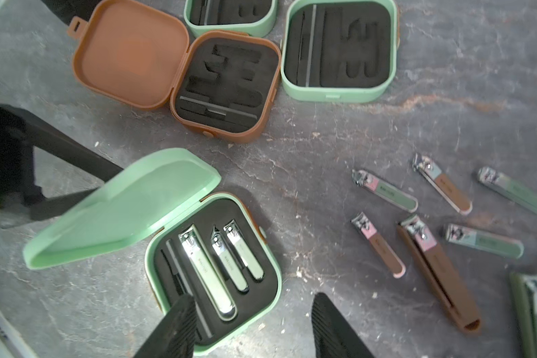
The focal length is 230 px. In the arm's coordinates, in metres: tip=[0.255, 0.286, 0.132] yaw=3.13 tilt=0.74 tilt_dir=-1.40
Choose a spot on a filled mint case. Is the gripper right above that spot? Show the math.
Filled mint case: at (278, 288)
Where the gripper would land: (277, 278)
Gap right in the picture ~ 0.000 m
Gap up in the picture ~ -0.008 m
Picture right, in the arm's axes = (cos(yaw), sin(yaw)) = (cos(3.13), sin(3.13)) = (-1.000, 0.012)
Picture up, in the arm's axes = (-sin(yaw), cos(yaw)) = (-0.012, -1.000)
Move = gap right * picture right + gap up * picture up = 0.000 * (-1.000, 0.012) + (-0.008) * (-0.012, -1.000) = (0.000, 0.008) m
Goal = tip + move = (0.255, 0.286) + (0.000, 0.008) = (0.255, 0.294) m
Distance to move = sqrt(0.000**2 + 0.008**2) = 0.008 m
Lined up (within 0.02 m)? 0.008 < 0.02, so yes
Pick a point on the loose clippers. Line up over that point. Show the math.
Loose clippers: at (436, 267)
Where the gripper would land: (277, 278)
Gap right in the picture ~ 0.128 m
Gap up in the picture ~ 0.011 m
Picture right, in the arm's axes = (cos(yaw), sin(yaw)) = (cos(3.13), sin(3.13)) = (-1.000, 0.012)
Picture up, in the arm's axes = (-sin(yaw), cos(yaw)) = (-0.012, -1.000)
Move = gap right * picture right + gap up * picture up = 0.128 * (-1.000, 0.012) + 0.011 * (-0.012, -1.000) = (-0.128, -0.009) m
Goal = tip + move = (0.255, 0.286) + (-0.128, -0.009) = (0.127, 0.277) m
Distance to move = sqrt((-0.128)**2 + (-0.009)**2) = 0.128 m
Lined up to begin with (within 0.02 m)? 0.128 >= 0.02, so no
